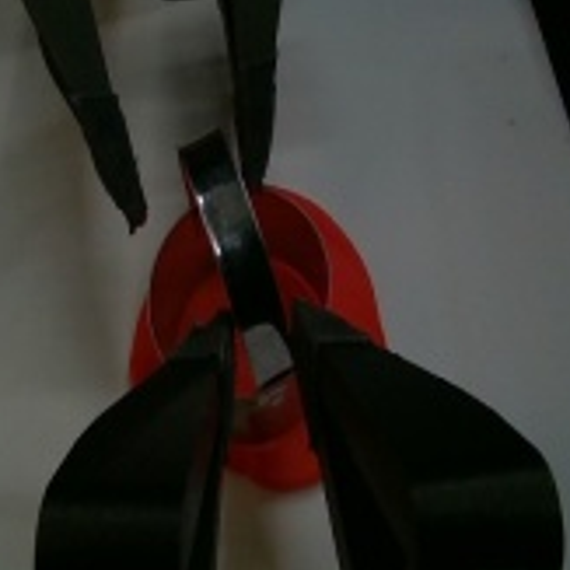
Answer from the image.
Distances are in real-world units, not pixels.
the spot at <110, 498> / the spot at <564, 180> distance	21.2cm.
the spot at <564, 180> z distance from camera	22.6cm.
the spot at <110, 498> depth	7.1cm.
